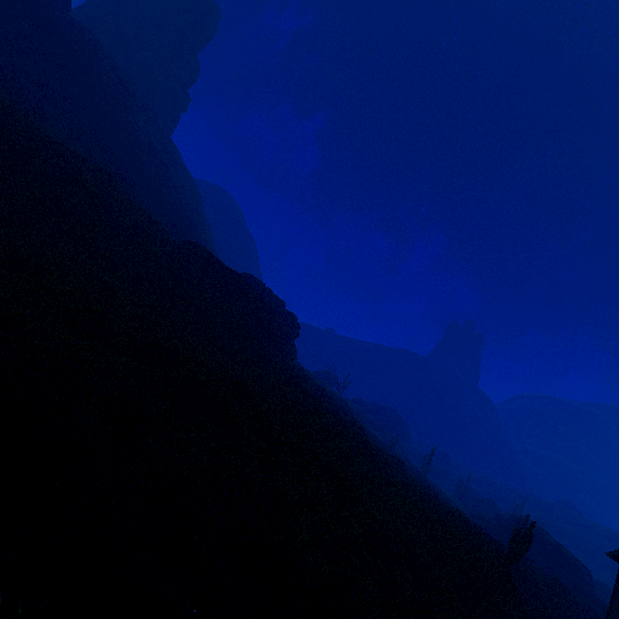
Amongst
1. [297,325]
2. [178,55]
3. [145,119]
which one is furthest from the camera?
[178,55]

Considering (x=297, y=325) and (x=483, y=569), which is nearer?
(x=483, y=569)

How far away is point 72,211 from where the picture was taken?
23836 millimetres

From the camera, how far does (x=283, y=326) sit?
42.6 metres

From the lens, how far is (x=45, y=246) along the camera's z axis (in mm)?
20495

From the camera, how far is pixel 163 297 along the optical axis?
26.1 meters

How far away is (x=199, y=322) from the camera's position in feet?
85.4

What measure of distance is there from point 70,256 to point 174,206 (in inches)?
1352

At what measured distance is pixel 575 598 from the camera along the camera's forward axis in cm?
3208

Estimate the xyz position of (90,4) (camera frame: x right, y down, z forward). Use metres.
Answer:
(-30.10, -42.15, 58.16)

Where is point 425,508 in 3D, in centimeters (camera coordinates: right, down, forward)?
(654, 1117, 2192)

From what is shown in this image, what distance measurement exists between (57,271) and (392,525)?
59.3ft

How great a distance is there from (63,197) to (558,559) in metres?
56.8

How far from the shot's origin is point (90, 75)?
148 feet

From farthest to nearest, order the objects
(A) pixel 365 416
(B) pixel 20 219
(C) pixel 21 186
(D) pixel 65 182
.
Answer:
(A) pixel 365 416, (D) pixel 65 182, (C) pixel 21 186, (B) pixel 20 219

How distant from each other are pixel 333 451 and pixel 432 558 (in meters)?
6.59

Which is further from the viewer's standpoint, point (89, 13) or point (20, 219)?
point (89, 13)

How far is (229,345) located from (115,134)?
3281 cm

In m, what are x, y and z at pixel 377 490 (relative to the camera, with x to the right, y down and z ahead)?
(3.37, 8.86, 19.20)

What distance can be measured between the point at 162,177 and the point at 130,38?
24036 millimetres

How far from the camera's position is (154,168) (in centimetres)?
5245

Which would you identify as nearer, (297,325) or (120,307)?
(120,307)

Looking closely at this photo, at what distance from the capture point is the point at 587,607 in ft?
105
